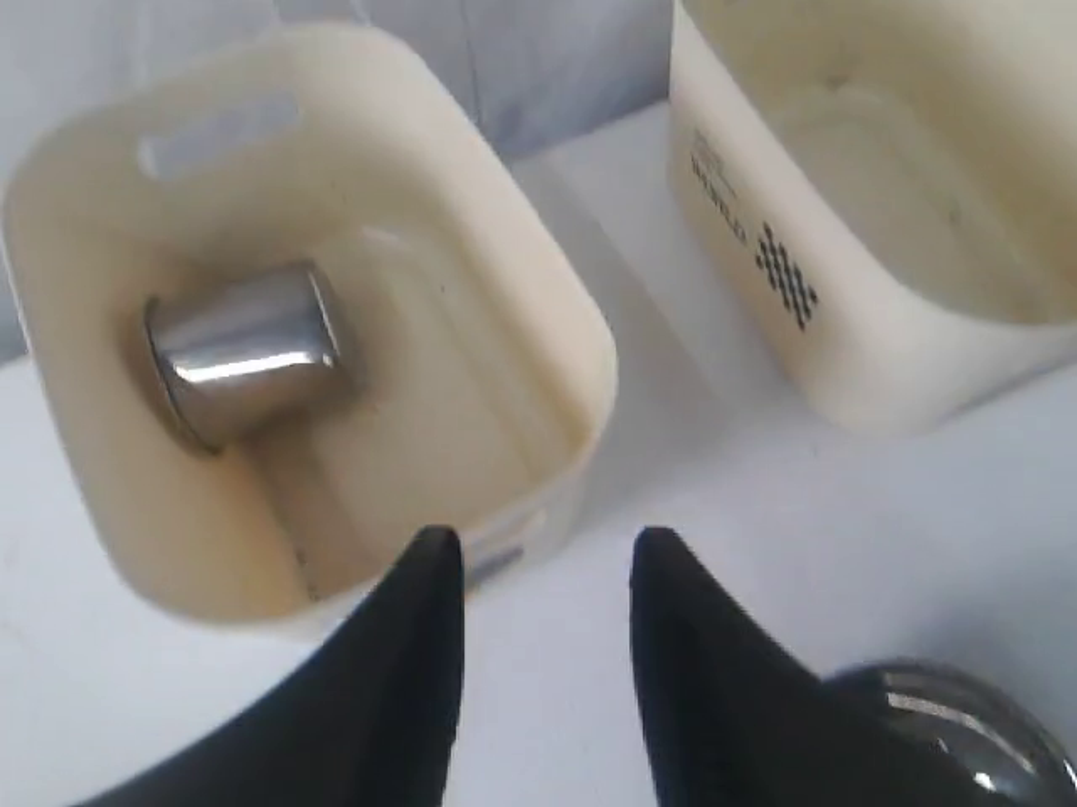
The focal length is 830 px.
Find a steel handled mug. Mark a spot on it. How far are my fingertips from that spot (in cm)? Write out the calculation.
Where the fingertips would meet: at (547, 586), depth ≈ 12.0 cm
Steel handled mug: at (259, 348), depth ≈ 37.8 cm
Ahead = object depth - fingertip depth = 37.8 - 12.0 = 25.8 cm
Right of the fingertips ≈ -12.7 cm
Down from the fingertips ≈ -4.0 cm
Total distance = sqrt(ahead^2 + right^2 + down^2) = sqrt(25.8^2 + (-12.7)^2 + (-4.0)^2) = 29.0 cm
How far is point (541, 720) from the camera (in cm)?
37.3
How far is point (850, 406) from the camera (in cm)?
38.4
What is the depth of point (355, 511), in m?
0.41
